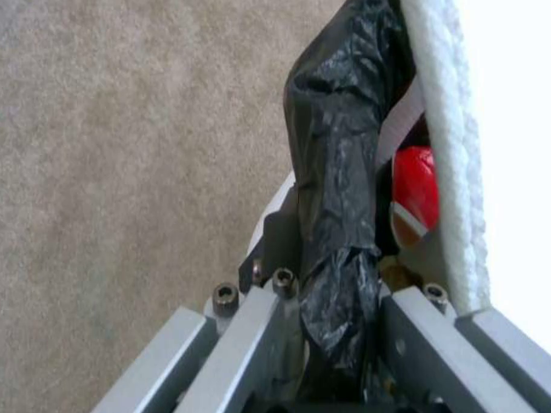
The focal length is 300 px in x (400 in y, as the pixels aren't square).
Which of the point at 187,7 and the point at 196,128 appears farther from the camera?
the point at 187,7

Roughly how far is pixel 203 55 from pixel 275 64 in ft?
0.44

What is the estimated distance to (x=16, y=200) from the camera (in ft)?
1.14

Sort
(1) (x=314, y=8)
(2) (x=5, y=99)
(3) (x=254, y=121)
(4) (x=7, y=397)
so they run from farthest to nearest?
1. (1) (x=314, y=8)
2. (3) (x=254, y=121)
3. (2) (x=5, y=99)
4. (4) (x=7, y=397)

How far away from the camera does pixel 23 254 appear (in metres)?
0.34

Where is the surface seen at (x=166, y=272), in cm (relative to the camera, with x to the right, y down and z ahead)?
(-13.9, 6.3, 38.1)

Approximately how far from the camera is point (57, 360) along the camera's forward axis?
1.039 feet

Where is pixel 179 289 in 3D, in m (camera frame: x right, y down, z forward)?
(-0.122, 0.079, 0.379)

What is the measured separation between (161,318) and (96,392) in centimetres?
8.4

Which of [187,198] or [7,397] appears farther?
[187,198]

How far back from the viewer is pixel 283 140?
0.51 m

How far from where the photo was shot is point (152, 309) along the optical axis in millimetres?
362

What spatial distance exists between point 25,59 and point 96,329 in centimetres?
29.0

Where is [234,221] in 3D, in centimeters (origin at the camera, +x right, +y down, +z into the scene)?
(-5.9, 1.7, 43.2)

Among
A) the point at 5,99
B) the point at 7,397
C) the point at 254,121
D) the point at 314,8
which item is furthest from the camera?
the point at 314,8

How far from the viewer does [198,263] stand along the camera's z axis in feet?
1.30

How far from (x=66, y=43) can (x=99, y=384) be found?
0.35 m

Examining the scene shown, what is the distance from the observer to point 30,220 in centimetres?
34.6

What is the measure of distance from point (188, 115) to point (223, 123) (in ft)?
0.18

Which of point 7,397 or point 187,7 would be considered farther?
point 187,7

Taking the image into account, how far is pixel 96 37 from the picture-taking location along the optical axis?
17.63 inches

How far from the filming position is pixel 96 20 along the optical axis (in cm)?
45.7

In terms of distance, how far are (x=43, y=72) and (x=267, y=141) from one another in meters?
0.32
